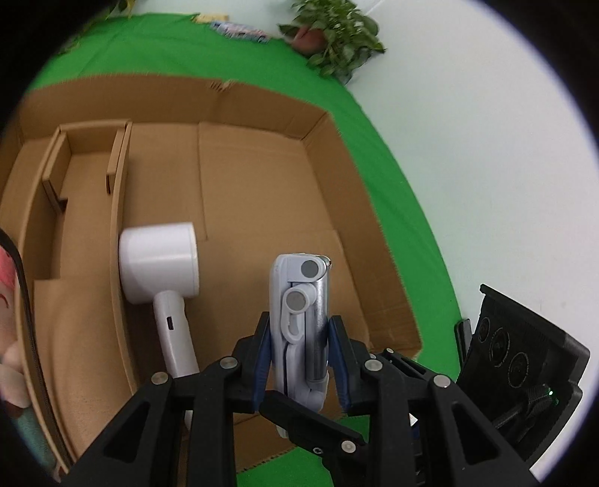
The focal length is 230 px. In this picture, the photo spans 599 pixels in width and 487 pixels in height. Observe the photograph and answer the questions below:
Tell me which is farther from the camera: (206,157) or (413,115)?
(413,115)

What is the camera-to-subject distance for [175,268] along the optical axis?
0.445 feet

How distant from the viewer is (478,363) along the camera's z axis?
10.8 cm

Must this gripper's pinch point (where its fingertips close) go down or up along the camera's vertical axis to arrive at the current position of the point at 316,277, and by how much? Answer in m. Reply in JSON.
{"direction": "up", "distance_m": 0.026}

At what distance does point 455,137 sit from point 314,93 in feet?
1.337

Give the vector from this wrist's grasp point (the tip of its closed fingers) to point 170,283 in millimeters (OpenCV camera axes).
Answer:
(-88, -19, 5)

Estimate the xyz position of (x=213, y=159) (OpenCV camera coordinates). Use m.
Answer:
(-0.105, -0.118, 0.239)

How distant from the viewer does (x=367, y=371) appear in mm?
69

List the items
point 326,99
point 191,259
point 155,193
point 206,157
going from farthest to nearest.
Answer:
point 326,99
point 206,157
point 155,193
point 191,259

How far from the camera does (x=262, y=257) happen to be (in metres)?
0.234

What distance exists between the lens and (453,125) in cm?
45.7

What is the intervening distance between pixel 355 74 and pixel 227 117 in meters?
0.748

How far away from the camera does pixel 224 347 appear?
0.181 metres

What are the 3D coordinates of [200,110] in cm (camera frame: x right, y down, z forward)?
(-12.8, -18.6, 22.2)

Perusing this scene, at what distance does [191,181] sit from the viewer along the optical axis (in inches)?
8.47

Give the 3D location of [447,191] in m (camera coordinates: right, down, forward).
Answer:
(0.400, -0.188, 0.522)

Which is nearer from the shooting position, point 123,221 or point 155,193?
point 123,221

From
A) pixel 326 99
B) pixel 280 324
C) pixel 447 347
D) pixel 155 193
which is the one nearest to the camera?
pixel 280 324

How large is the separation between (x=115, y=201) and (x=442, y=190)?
68.3 cm

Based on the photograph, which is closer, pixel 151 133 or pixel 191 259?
pixel 191 259

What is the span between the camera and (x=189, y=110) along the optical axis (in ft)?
0.707

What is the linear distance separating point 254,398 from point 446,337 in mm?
520

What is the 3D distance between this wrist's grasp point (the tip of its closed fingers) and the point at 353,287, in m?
0.173

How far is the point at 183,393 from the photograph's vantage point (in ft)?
0.200

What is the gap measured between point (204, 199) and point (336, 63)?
770mm

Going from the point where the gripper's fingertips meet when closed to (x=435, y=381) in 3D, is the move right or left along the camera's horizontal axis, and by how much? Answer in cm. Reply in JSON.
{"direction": "right", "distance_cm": 4.5}

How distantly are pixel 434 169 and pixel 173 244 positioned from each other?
0.661m
